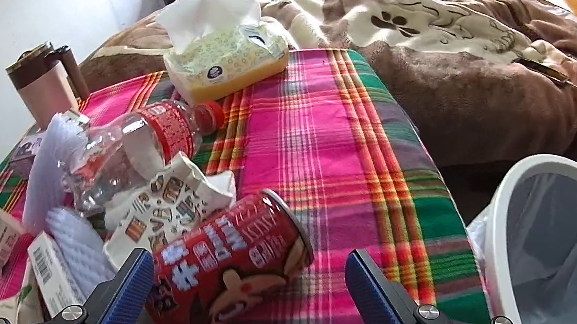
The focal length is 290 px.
The width of the red can @ (246, 252) is 4.7 centimetres.
